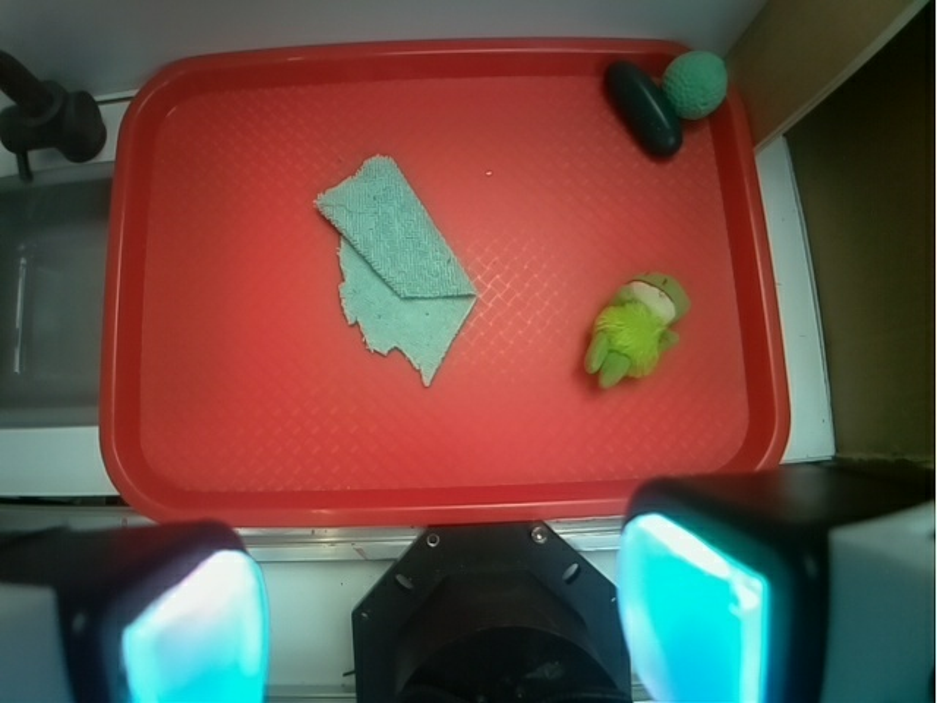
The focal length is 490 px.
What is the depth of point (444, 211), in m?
0.32
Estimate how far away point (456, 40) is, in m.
0.32
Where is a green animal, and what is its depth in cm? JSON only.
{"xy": [634, 328], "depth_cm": 28.0}
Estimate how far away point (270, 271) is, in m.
0.31
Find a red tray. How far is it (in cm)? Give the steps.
Location: (439, 440)
Edge pixels: (106, 293), (770, 272)
Span in pixels = √((770 - 106)² + (293 - 272)²) = 664 px
Actual span ≈ 42.1 cm
Distance = focal length × actual span / span in pixels = 490 × 42.1 / 664 = 31.1 cm
